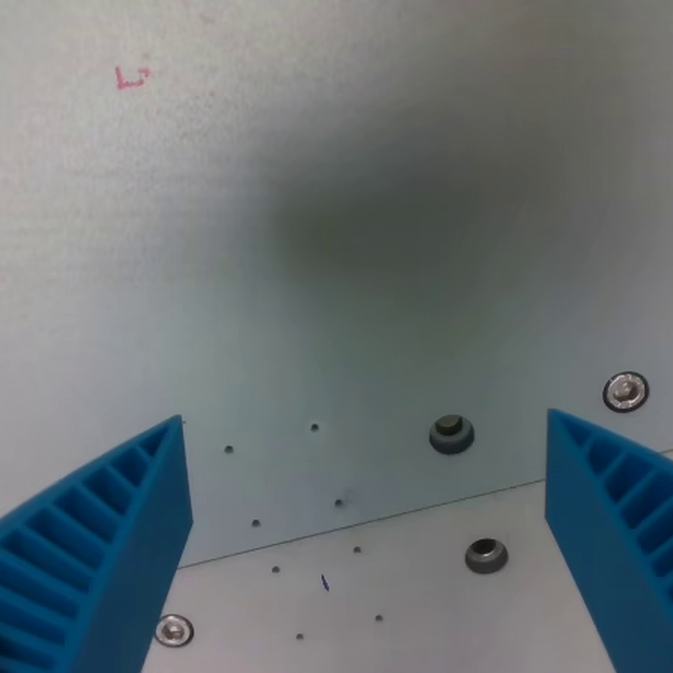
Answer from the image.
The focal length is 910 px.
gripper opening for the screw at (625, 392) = 0.7 inches.
